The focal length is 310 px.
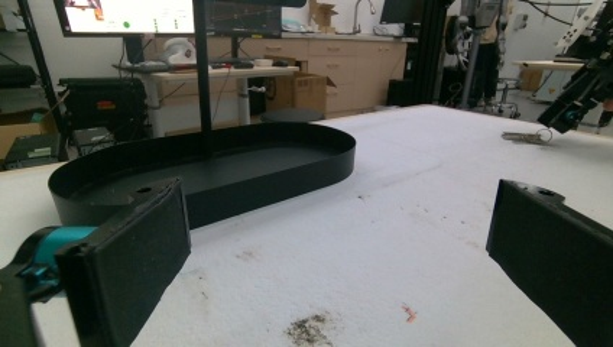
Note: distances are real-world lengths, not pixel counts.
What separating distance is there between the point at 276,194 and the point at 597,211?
0.974 feet

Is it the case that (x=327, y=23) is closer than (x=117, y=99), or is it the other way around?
(x=117, y=99)

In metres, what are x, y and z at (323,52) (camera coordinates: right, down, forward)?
(0.150, -1.105, 2.863)

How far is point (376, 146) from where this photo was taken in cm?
45.1

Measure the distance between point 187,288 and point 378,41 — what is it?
11.249ft

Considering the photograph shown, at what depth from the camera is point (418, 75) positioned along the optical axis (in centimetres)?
283.9

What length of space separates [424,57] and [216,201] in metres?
2.943

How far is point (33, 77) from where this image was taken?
7.063 ft

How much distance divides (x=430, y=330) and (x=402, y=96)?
11.196 feet

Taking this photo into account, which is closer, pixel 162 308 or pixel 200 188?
pixel 162 308

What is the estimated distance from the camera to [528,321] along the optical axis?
0.554ft

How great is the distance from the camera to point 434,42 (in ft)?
8.809

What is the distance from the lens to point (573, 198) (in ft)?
1.020

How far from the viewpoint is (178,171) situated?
0.349m

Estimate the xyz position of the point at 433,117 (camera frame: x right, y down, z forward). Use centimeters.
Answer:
(25.9, -11.4, 64.2)

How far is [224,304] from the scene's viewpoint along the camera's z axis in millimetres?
174

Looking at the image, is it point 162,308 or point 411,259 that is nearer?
point 162,308
